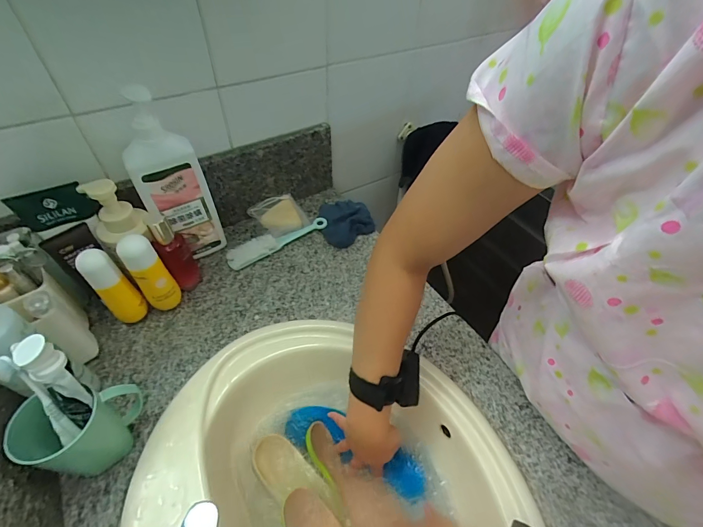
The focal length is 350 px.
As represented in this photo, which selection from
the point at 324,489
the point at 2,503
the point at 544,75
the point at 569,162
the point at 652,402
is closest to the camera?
the point at 544,75

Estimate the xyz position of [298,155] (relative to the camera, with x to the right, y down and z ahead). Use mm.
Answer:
(-104, -211, 683)

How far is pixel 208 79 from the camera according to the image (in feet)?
1.908

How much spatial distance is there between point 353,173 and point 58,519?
0.797 meters

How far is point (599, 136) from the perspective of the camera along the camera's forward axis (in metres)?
0.211

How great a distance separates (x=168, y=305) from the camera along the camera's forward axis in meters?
0.564

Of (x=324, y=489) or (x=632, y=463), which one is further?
(x=324, y=489)

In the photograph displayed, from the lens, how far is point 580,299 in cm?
25.5

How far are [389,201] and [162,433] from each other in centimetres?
70.3

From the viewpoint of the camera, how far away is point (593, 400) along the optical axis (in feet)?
1.151

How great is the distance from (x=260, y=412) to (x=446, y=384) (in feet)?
0.927

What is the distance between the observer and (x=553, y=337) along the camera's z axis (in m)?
0.391

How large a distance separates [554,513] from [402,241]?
377 mm

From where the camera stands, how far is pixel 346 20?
0.538 meters

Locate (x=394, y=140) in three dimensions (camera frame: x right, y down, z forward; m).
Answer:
(0.105, -0.303, 0.862)

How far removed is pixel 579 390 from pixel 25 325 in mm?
595

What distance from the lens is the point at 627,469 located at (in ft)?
1.149

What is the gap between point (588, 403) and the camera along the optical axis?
0.358m

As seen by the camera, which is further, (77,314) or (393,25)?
(393,25)

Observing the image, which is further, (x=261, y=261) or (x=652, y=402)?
(x=261, y=261)

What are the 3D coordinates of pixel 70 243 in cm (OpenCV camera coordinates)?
(-38.3, -2.8, 47.9)

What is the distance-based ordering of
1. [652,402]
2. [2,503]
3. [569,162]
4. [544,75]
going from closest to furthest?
[544,75] < [569,162] < [652,402] < [2,503]

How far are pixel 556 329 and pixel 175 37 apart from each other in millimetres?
606
